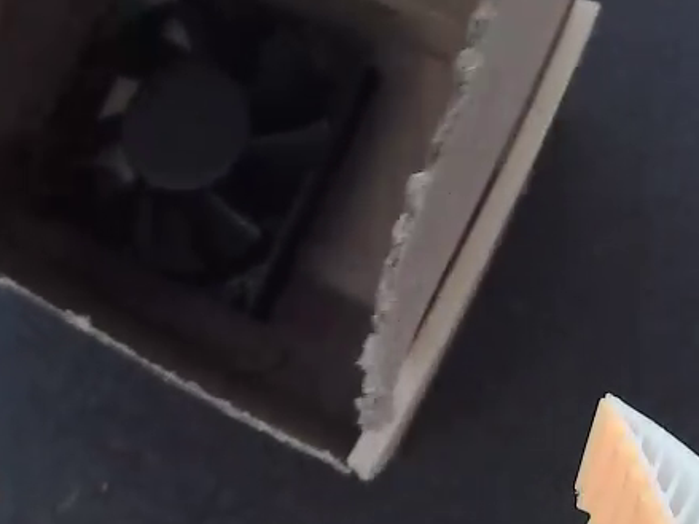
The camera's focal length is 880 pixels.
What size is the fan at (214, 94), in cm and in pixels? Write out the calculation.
Real size: about 9.6 cm
Endpoints: (143, 261), (254, 4)
Apparent size = sqrt((254 - 143)^2 + (261 - 4)^2) = 280 px
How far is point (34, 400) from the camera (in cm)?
31.1
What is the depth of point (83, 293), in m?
0.28
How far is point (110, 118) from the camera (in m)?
0.31
